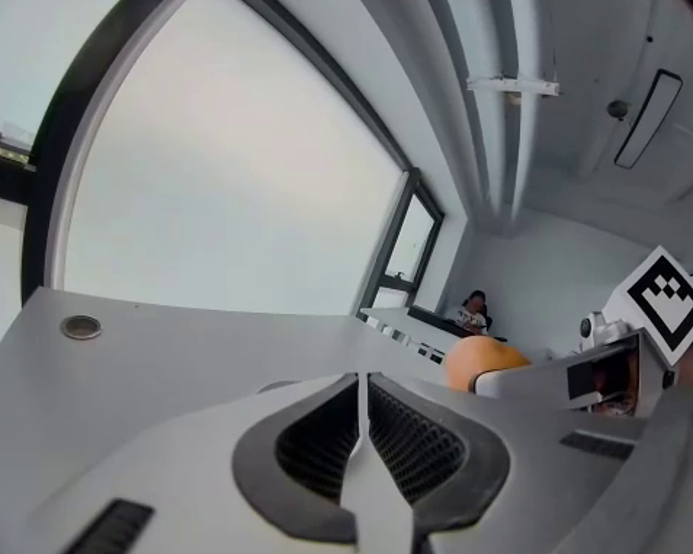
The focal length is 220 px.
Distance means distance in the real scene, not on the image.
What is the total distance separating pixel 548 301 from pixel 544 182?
166.1 cm

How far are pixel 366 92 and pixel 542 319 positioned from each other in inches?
121.84

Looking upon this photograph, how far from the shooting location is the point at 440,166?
1.26m

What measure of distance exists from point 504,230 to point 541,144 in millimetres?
1285

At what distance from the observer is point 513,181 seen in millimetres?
2462

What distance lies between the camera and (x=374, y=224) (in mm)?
1433

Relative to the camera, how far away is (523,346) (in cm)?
226.4

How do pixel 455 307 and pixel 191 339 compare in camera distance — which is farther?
pixel 455 307

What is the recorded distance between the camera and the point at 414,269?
2167 mm

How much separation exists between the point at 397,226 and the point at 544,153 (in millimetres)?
2664

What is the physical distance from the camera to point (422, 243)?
6.819 feet

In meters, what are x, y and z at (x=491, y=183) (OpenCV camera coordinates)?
(1.191, -0.767, 1.489)

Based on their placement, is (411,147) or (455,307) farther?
(455,307)

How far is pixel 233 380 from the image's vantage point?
29.7 cm

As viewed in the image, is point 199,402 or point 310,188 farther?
point 310,188

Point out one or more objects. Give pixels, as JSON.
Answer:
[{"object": "round grommet", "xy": [82, 326]}]

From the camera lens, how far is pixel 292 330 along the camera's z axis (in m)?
0.55

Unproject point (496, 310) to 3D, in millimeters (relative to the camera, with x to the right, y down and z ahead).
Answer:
(1966, 465, 2507)
